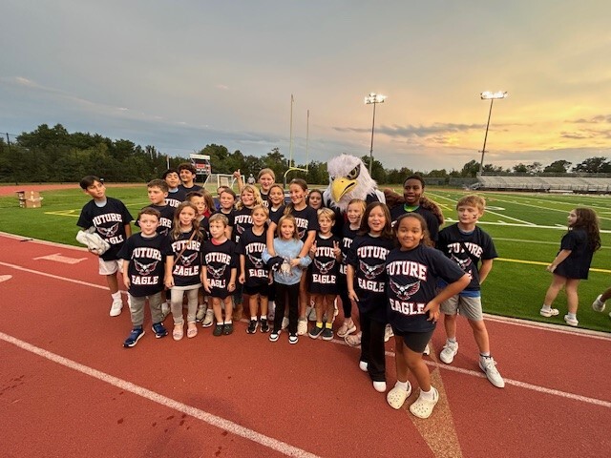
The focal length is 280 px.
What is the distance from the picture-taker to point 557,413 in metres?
2.60

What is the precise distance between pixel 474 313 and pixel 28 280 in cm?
777

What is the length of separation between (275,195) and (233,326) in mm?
1971

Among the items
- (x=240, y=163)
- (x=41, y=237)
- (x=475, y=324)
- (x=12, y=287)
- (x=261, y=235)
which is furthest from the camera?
(x=240, y=163)

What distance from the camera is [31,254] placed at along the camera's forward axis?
714 centimetres

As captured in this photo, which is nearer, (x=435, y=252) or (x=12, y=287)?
(x=435, y=252)

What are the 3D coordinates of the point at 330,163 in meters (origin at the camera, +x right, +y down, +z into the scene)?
(0.37, -0.96, 4.06)

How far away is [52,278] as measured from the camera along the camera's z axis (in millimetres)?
5625

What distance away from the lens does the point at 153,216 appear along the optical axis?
3461mm

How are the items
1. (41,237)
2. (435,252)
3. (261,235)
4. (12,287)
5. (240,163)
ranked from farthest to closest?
(240,163) → (41,237) → (12,287) → (261,235) → (435,252)

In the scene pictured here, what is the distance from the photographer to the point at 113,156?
58688 millimetres

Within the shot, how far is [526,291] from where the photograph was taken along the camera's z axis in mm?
5359

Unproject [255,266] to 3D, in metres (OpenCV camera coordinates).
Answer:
(-0.66, 0.50, 3.67)

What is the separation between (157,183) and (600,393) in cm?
576

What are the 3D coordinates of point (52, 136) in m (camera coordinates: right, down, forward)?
(-54.27, -19.73, 59.34)

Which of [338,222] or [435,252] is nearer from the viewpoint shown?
[435,252]

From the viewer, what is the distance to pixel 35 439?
2285mm

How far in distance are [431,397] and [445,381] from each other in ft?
1.74

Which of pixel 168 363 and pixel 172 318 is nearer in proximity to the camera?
pixel 168 363

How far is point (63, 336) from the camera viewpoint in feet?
12.2

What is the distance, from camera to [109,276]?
4297mm

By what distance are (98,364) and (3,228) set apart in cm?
1115

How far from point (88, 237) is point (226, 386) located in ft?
9.22
